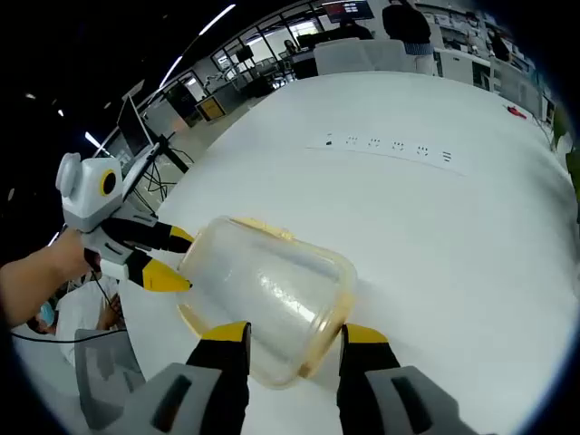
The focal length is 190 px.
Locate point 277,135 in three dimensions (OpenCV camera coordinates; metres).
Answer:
(-0.033, -0.238, 0.428)

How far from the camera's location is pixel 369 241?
200 millimetres

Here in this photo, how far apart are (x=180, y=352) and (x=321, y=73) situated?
113.2 centimetres

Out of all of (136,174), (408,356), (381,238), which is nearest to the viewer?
(408,356)

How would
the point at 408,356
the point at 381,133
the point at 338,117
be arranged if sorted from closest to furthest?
the point at 408,356 < the point at 381,133 < the point at 338,117

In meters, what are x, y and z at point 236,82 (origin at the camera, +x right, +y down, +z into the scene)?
(-1.300, -3.607, 3.406)

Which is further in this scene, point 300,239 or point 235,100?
point 235,100

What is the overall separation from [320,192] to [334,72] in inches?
32.53

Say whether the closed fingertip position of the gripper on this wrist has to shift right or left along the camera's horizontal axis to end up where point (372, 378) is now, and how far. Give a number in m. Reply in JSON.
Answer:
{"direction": "right", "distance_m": 0.018}

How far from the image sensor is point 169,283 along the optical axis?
0.490 feet

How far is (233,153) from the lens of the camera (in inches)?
18.69

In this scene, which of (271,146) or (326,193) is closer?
(326,193)

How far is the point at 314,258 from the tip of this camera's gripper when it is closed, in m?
0.038

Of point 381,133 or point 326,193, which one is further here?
point 381,133

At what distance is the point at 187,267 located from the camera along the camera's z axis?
20.1 centimetres

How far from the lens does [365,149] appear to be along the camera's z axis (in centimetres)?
28.4

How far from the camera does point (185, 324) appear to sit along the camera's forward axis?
0.775 feet

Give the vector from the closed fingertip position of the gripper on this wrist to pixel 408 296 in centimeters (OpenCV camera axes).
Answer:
(10.2, 0.7, 2.5)

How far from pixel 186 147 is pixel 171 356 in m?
4.290

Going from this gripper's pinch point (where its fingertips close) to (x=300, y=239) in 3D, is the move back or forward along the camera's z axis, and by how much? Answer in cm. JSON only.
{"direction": "forward", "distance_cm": 10.9}

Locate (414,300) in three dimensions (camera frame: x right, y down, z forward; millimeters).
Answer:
(118, 66, 148)

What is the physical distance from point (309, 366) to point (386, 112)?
464 mm

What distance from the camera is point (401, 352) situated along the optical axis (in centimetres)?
12.7

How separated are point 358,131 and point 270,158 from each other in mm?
187

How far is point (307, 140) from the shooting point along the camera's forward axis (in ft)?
1.182

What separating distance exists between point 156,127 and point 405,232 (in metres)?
5.831

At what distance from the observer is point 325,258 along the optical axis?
0.133 m
